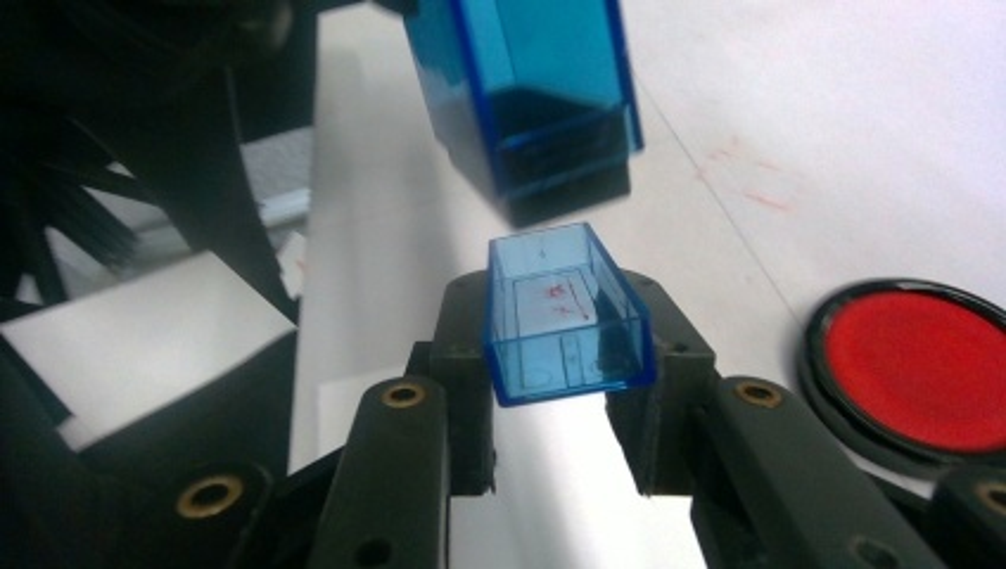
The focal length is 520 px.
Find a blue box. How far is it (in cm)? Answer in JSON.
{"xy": [568, 340], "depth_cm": 7.7}
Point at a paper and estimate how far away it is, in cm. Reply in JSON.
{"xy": [124, 349], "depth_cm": 25.1}
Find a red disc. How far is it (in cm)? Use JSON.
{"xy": [912, 349], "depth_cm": 16.6}
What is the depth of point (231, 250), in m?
0.41
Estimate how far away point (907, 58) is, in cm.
26.9
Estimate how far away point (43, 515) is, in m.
0.18
